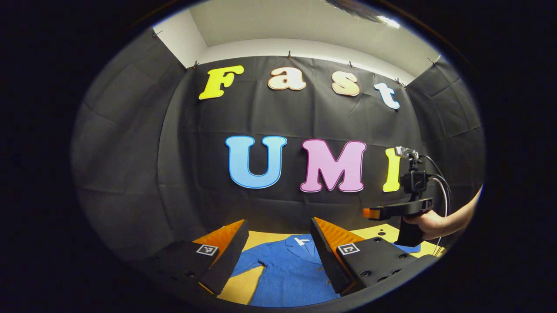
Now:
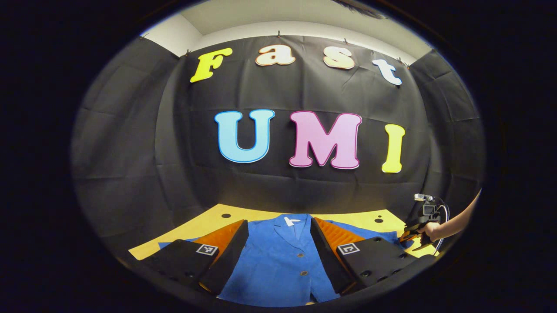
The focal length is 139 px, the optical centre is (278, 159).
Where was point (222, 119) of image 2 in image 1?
[234, 143]
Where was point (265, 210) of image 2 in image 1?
[274, 232]
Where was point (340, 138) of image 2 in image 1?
[347, 164]
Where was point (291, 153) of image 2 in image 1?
[302, 179]
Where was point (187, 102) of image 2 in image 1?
[194, 120]
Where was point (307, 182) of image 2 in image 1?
[316, 206]
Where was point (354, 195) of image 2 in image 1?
[358, 215]
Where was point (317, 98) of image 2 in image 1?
[326, 126]
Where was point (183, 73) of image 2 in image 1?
[191, 88]
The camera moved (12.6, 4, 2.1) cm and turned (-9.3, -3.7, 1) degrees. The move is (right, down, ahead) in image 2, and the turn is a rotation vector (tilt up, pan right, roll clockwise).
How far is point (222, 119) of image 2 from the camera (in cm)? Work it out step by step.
Same point in image 1: (234, 143)
Lens distortion: too large to triangulate
Depth by eye ~ 81.0 cm
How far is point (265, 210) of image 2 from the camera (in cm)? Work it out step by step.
Same point in image 1: (274, 232)
Lens distortion: too large to triangulate
Depth by eye ~ 88.8 cm
